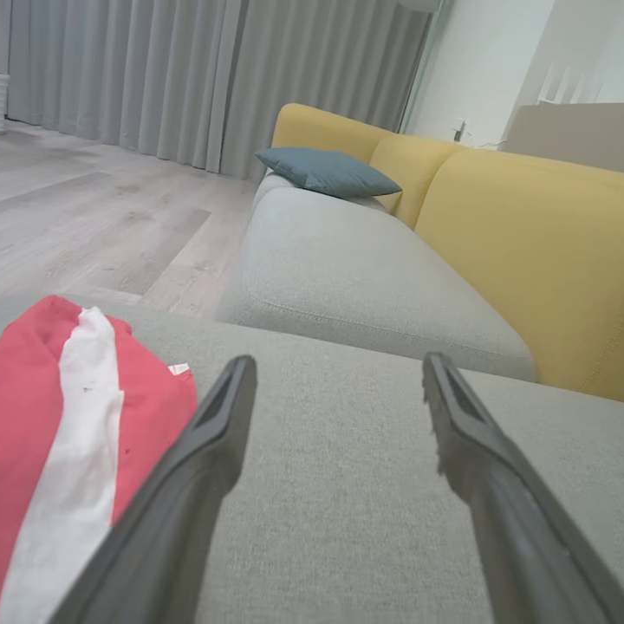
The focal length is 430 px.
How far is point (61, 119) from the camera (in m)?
3.261
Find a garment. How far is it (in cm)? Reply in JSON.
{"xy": [26, 436], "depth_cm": 19.7}
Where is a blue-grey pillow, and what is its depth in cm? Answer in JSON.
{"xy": [326, 172], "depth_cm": 166.9}
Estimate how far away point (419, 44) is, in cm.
329.3
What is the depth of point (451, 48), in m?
2.623
